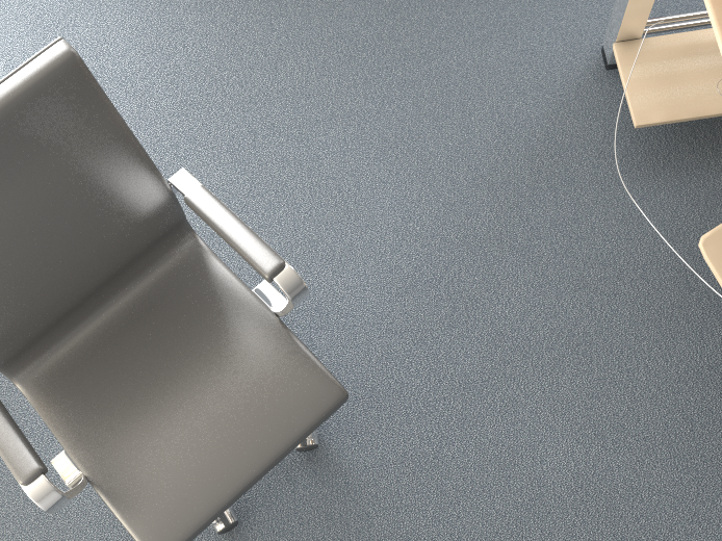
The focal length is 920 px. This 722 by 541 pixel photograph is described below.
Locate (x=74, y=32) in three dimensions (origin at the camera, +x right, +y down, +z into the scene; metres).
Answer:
(-0.86, -0.71, 2.83)

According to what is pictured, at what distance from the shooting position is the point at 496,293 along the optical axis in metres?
2.42

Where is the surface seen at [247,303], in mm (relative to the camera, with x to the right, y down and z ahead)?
(-233, 68, 1894)

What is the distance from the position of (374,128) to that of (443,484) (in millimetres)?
1020

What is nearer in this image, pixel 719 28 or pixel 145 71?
pixel 719 28

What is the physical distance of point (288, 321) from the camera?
243cm

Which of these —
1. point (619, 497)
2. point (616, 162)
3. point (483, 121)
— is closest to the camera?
point (619, 497)

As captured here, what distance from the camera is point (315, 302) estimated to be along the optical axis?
245 cm

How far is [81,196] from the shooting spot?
1.67 metres

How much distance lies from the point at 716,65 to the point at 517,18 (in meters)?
0.59

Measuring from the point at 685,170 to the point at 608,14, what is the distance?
54 centimetres

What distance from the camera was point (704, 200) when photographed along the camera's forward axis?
2.49 meters

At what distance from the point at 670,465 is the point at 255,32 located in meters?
1.69

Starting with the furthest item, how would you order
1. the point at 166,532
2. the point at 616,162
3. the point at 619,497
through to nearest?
the point at 616,162 → the point at 619,497 → the point at 166,532

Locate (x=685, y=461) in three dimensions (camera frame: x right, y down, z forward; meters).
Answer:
(0.80, 0.47, 2.23)

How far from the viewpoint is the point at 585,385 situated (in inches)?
91.2

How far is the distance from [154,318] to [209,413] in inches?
10.2

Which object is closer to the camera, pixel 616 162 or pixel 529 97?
pixel 616 162

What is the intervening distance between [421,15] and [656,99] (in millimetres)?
747

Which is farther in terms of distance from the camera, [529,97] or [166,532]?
[529,97]

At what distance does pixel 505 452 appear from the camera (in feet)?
7.44

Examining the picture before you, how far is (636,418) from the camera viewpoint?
7.47 feet

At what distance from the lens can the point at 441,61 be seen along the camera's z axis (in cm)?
270
